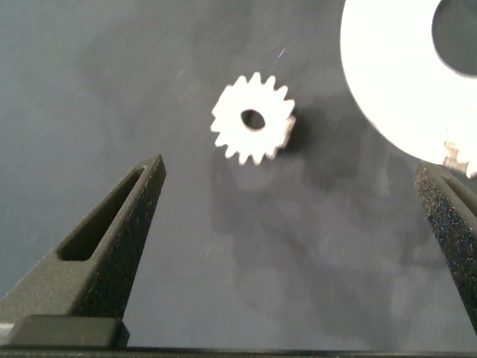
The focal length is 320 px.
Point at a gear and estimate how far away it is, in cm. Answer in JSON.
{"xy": [246, 95], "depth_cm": 16.6}
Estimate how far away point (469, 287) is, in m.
0.090
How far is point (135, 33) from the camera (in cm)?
19.1
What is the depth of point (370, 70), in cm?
17.4
